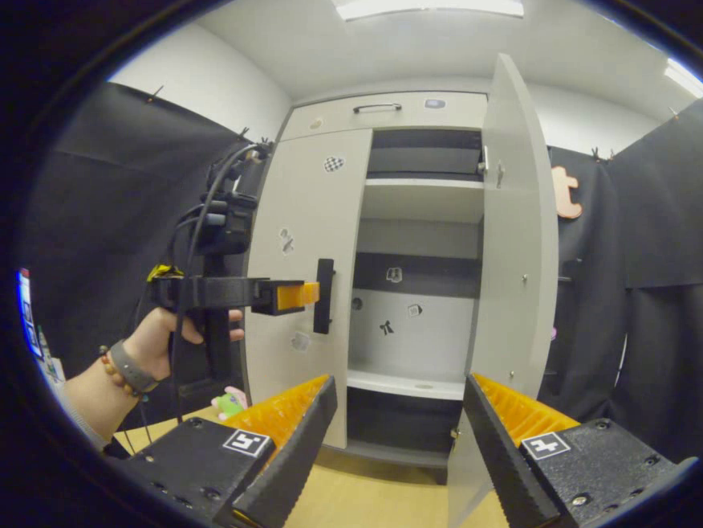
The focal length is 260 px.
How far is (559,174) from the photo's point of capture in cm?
77.2

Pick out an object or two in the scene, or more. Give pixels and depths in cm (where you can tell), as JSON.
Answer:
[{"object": "shoe cabinet", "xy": [398, 113], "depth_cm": 49.3}, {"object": "shelves", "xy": [418, 200], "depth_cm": 53.1}, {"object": "small green toy", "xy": [229, 403], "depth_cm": 64.9}, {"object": "pale wooden floor", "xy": [366, 515]}]

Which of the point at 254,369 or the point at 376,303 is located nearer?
the point at 254,369

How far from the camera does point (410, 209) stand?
59.8 cm

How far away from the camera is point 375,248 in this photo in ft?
2.411

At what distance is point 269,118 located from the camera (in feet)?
4.431

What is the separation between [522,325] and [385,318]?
558 mm

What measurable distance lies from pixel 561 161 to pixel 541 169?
1.075 m

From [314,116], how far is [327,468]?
42.97 inches

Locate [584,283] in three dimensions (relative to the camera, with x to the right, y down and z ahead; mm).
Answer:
(870, 67, 676)

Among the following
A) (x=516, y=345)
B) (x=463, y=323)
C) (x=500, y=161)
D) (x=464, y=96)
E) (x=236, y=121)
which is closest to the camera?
(x=516, y=345)

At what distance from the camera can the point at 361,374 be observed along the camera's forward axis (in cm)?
55.8

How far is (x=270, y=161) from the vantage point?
0.586 metres

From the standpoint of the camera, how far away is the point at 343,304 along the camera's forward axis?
46.4 cm

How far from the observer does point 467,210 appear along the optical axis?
537 mm

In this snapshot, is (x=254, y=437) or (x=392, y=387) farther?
(x=392, y=387)

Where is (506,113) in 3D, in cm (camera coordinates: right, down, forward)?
(17.9, -22.2, 22.8)

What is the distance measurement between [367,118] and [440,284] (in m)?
0.524
